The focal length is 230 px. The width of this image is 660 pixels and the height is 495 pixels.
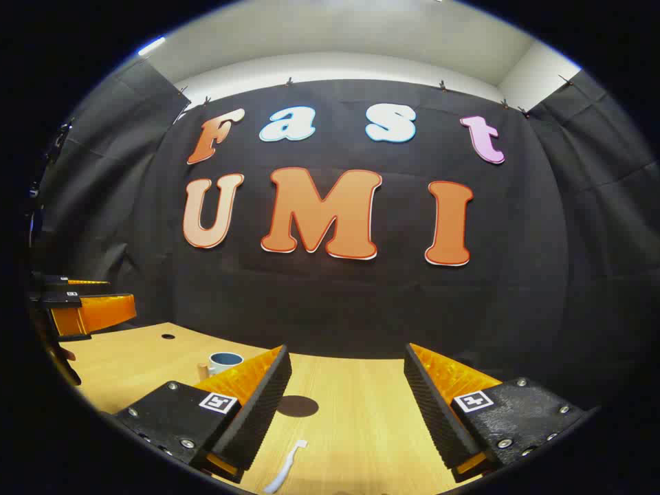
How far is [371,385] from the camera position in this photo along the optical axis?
43.6cm

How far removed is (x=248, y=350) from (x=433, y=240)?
69.5 cm

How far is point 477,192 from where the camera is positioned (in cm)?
56.2

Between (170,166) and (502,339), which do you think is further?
(170,166)

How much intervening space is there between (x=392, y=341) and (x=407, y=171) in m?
0.59

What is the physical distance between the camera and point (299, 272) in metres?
0.65

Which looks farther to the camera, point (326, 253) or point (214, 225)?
point (214, 225)

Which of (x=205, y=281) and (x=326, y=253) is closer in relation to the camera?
(x=326, y=253)

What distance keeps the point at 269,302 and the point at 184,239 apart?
0.46 meters

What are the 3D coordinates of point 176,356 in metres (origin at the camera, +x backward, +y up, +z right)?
(-0.437, -0.343, -0.449)

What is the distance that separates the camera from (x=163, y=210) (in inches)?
30.04

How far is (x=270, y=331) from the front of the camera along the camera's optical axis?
2.155 ft

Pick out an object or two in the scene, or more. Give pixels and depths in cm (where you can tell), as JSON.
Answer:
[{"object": "coaster", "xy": [297, 406], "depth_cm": 32.9}, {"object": "cup", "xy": [224, 361]}, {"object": "white toothbrush", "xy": [285, 467]}]

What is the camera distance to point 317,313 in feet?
2.09

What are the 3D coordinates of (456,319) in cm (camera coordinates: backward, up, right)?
(-56.6, -25.1, 38.9)

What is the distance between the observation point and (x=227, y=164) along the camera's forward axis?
2.377 feet

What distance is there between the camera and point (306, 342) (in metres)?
0.64

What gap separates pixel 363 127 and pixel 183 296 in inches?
38.51
